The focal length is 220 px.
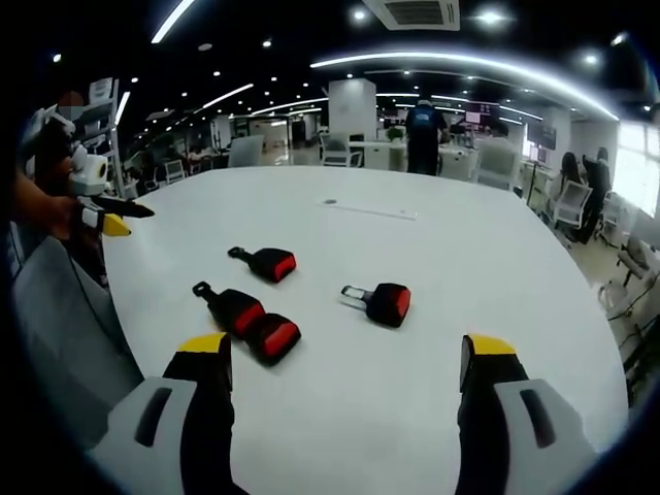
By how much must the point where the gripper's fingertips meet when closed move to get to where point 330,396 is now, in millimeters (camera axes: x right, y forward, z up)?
(-10, 47, -85)

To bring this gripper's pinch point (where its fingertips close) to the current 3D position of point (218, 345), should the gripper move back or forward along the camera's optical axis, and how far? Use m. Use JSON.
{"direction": "back", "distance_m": 0.041}

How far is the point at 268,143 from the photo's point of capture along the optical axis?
5.41 m

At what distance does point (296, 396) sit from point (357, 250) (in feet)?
0.95

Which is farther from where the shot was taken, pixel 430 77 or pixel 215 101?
pixel 215 101

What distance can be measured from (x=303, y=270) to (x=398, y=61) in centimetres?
535.4

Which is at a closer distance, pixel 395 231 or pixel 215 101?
pixel 395 231

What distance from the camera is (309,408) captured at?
0.16m

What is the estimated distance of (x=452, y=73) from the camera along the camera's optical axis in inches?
128.67

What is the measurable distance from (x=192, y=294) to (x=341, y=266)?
10.38 inches

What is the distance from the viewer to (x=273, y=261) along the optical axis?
33.3cm

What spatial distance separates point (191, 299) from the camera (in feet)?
0.95

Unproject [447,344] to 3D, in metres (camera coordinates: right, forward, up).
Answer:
(0.129, 0.213, -0.119)

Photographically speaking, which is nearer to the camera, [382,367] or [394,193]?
[382,367]

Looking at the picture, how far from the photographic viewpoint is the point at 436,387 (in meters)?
0.17

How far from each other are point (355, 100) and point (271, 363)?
17.405 feet

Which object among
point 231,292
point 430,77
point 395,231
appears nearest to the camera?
point 231,292

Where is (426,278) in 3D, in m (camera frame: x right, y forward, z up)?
(0.144, 0.328, -0.057)

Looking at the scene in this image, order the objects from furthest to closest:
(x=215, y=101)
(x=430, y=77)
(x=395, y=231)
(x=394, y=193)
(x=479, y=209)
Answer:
(x=215, y=101) → (x=430, y=77) → (x=394, y=193) → (x=479, y=209) → (x=395, y=231)

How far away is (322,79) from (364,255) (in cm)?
600.5

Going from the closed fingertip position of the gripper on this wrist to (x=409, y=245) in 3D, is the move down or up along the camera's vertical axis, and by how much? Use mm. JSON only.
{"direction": "up", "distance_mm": 57}

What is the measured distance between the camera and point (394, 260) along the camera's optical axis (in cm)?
38.0

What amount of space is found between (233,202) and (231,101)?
20.693 ft

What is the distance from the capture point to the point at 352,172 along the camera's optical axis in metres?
1.14

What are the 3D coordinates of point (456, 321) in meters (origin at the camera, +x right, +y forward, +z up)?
(0.157, 0.243, -0.102)

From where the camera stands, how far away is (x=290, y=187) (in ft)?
2.95

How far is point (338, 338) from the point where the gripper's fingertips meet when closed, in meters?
0.12
